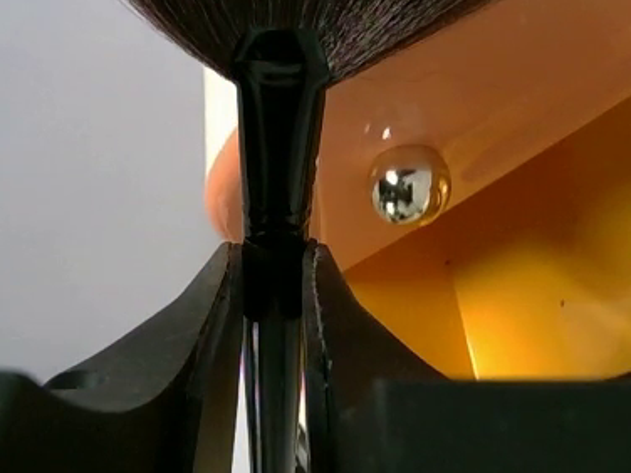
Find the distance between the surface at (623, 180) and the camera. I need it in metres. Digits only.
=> 0.243
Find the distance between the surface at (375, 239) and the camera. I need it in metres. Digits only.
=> 0.224
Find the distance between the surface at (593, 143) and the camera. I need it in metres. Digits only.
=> 0.254
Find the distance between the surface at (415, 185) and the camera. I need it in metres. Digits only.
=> 0.173
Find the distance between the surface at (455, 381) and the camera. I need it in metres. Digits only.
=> 0.035
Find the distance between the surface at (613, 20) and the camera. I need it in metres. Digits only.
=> 0.136
